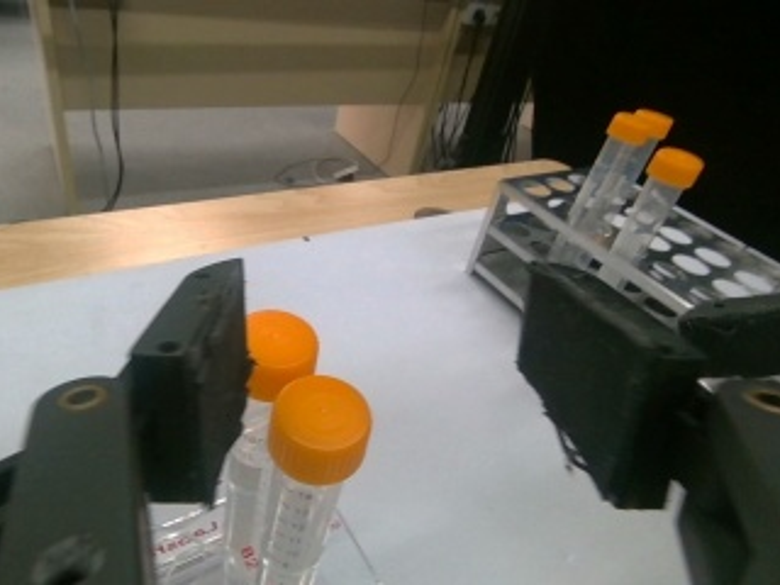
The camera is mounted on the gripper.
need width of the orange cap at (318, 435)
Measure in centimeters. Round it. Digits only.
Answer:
2
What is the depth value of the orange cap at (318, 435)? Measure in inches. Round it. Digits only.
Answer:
4
